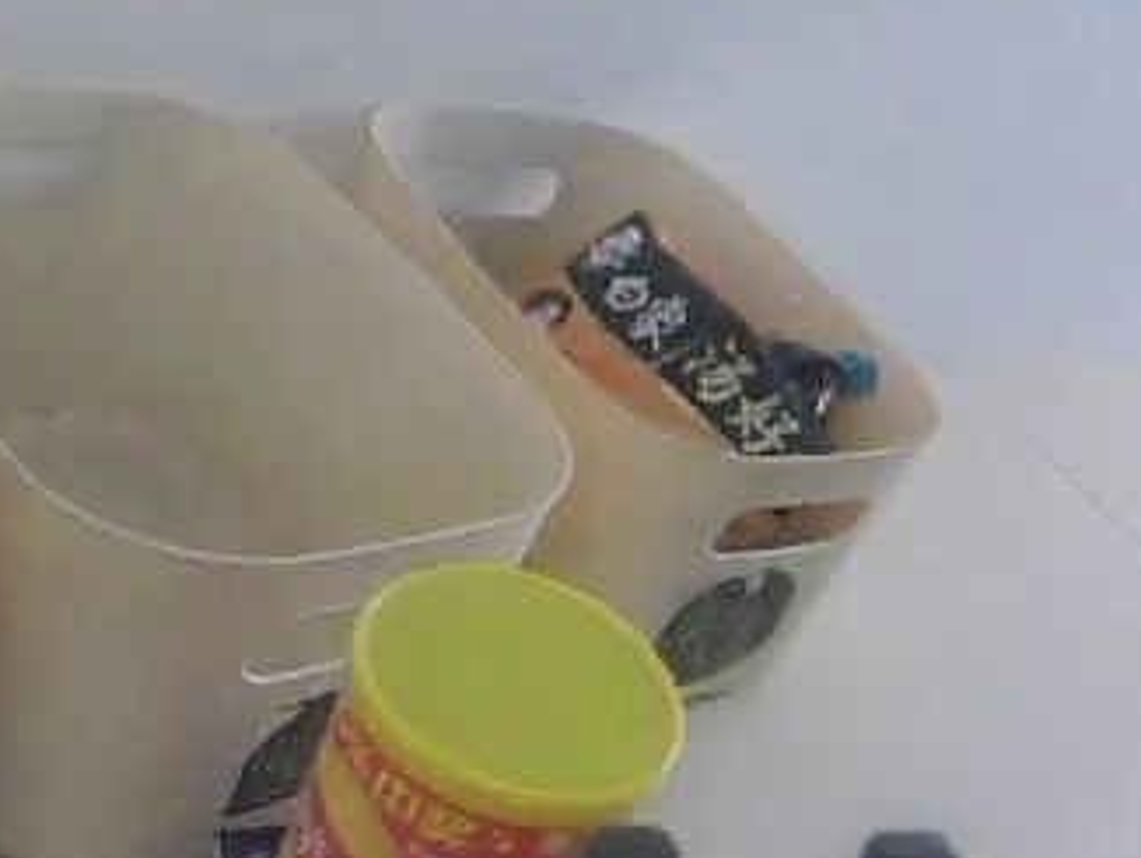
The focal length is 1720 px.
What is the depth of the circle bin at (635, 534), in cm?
66.8
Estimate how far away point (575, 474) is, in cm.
60.1
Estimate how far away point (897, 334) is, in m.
1.035
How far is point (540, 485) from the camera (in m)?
0.546
